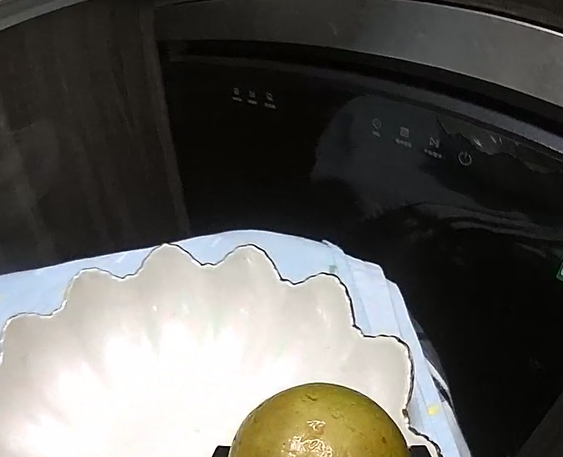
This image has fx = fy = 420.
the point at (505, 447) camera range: 372 millimeters
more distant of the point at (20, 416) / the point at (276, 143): The point at (276, 143)
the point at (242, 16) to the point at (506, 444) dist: 541 millimeters
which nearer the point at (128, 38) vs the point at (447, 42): The point at (447, 42)
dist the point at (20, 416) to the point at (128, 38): 525 millimeters
